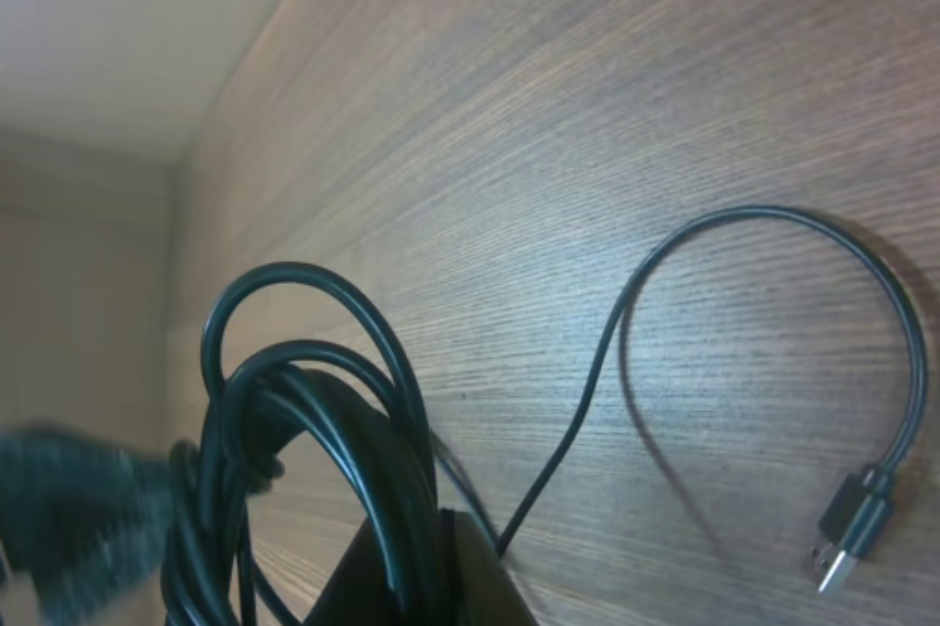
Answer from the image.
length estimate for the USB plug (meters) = 0.037
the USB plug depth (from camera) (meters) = 0.156
